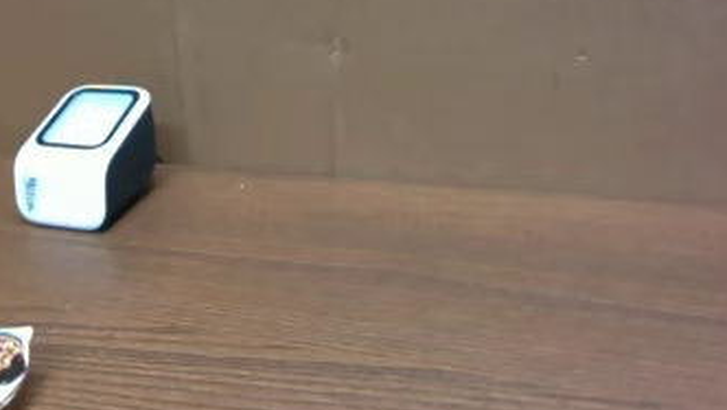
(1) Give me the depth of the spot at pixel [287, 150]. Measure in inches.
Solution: Approx. 26.2 in.
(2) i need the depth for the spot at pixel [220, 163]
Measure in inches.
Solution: Approx. 27.0 in.
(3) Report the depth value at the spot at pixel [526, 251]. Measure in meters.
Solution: Approx. 0.541 m.
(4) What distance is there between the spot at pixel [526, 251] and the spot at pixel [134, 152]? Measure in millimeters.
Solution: Approx. 322 mm.
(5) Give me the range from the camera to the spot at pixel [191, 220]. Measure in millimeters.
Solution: Approx. 580 mm.
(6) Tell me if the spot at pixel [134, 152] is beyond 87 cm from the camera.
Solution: No.
